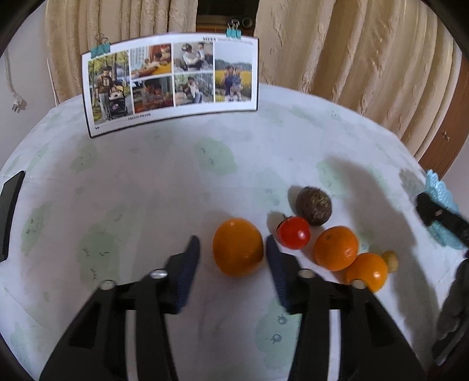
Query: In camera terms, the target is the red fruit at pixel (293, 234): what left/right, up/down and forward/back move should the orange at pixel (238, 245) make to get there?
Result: right: 4.4 cm, then up: 0.0 cm, then forward: 2.2 cm
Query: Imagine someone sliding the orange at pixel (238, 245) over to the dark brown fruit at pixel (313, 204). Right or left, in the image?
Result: right
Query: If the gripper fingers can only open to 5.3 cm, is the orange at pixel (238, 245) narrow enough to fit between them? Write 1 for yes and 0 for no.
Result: 1
